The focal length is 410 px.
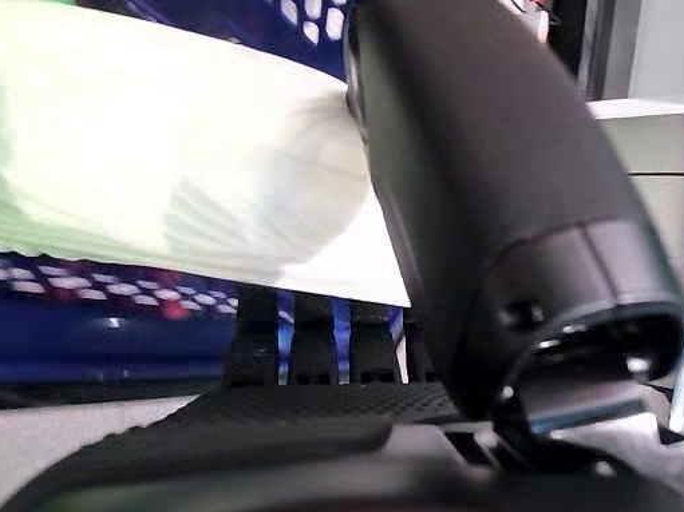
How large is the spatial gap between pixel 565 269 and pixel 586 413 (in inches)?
0.79

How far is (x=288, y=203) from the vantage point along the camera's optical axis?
11.4 centimetres

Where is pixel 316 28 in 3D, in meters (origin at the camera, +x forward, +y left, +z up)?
(0.336, 0.020, 0.184)

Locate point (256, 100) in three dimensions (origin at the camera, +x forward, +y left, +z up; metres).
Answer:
(0.115, 0.024, 0.043)

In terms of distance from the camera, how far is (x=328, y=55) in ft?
1.180

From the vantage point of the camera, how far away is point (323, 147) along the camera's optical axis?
111 mm

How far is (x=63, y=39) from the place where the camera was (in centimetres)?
11.1

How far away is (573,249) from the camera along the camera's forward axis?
0.046 meters

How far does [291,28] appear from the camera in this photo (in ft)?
1.115

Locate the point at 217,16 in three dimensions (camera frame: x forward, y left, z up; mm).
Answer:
(340, 100, 194)

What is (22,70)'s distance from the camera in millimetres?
108

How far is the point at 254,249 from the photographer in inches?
4.68

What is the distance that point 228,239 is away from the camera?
0.386 ft
